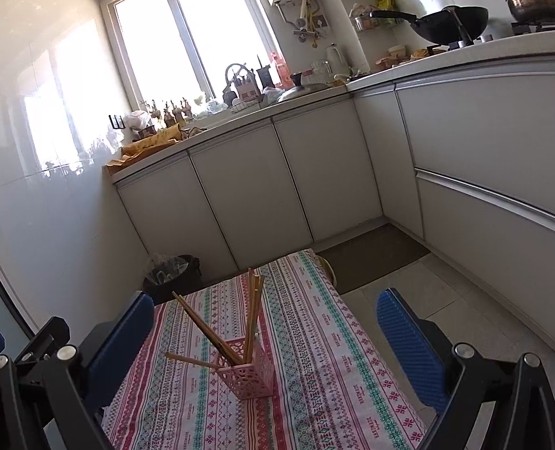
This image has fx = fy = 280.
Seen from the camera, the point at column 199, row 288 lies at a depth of 1.17 metres.
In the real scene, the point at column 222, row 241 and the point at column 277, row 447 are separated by 1.05 metres, point to point.
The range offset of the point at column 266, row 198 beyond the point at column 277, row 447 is 0.95 metres.
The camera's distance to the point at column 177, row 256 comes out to 1.26 metres.
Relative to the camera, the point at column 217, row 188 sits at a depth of 1.22 metres.
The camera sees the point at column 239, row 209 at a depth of 1.27 metres.
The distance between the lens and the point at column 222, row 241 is 1.31 metres.
